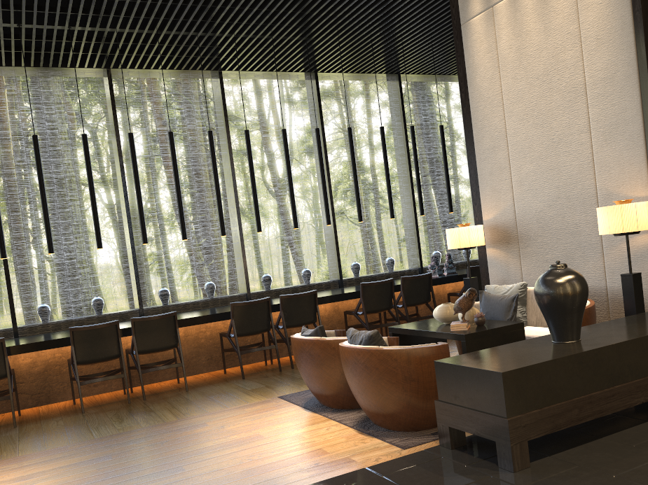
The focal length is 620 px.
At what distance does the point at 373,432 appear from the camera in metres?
4.08

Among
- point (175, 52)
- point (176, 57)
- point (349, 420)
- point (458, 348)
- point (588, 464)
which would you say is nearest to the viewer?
point (588, 464)

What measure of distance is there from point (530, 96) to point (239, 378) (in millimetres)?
4040

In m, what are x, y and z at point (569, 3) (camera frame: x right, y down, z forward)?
(2.05, -1.99, 5.31)

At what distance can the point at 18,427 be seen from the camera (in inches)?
218

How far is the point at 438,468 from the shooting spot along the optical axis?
327 centimetres

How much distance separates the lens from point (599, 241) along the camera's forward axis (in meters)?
5.23

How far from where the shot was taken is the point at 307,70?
9.31 metres

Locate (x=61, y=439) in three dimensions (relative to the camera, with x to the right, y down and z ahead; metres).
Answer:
(-2.12, 1.59, 4.92)

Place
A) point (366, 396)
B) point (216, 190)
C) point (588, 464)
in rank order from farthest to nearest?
1. point (216, 190)
2. point (366, 396)
3. point (588, 464)

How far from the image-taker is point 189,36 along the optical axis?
7401 millimetres

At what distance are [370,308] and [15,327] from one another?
4300 millimetres

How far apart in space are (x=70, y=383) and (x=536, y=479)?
5208 mm

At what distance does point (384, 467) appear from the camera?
11.1 ft

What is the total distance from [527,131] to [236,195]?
4315 millimetres

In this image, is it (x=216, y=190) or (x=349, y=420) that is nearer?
(x=349, y=420)

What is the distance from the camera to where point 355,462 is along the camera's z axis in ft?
11.6

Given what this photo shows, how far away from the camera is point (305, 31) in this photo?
25.8 feet

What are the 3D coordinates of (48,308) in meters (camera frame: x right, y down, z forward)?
(-3.42, 0.82, 7.68)

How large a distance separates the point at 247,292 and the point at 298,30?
355cm

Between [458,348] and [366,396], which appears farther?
[458,348]

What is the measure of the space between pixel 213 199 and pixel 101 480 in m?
5.36

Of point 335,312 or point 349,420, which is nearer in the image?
point 349,420
